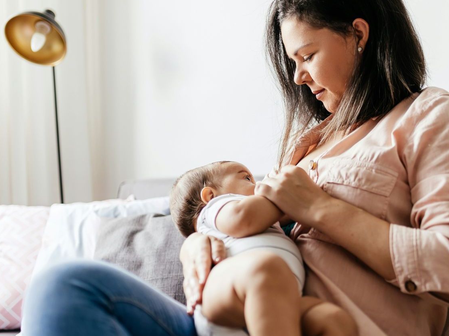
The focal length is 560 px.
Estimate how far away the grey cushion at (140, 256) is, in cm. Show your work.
Opposite edges: (97, 234), (183, 279)
True size ≈ 27.5 cm
Size in the image = sqrt((183 - 97)^2 + (279 - 234)^2) = 97 px
Distance from the camera = focal length * true size / size in the image = 560 * 27.5 / 97 = 158.8 cm
